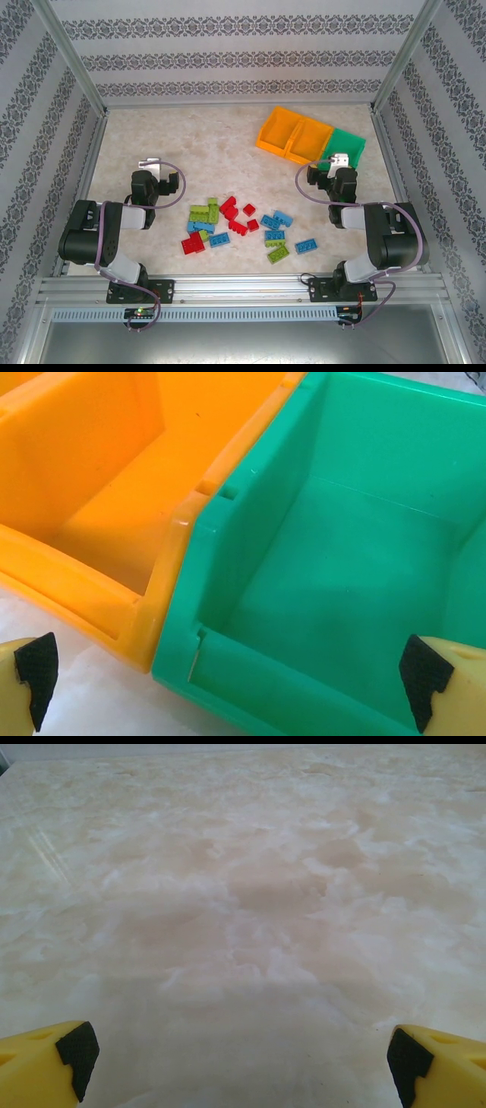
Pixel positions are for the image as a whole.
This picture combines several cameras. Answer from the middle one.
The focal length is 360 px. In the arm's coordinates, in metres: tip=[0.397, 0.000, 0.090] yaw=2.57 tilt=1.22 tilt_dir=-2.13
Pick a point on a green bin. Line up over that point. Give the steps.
Green bin: at (345, 562)
Going straight down, the gripper lands at: (230, 705)
Error right in the picture ≈ 0.066 m
Error up in the picture ≈ 0.088 m
Picture right, in the arm's axes = (cos(yaw), sin(yaw)) = (cos(2.57), sin(2.57)) = (-0.841, 0.541)
Picture up, in the arm's axes = (-sin(yaw), cos(yaw)) = (-0.541, -0.841)
Move = error right * picture right + error up * picture up = 0.066 * (-0.841, 0.541) + 0.088 * (-0.541, -0.841) = (-0.103, -0.038) m
Target = tip + move = (0.397, 0.000) + (-0.103, -0.038) = (0.294, -0.038) m
Length of the move = sqrt((-0.103)^2 + (-0.038)^2) = 0.110 m
Lined up to begin with (within 0.02 m)? 0.110 >= 0.02, so no
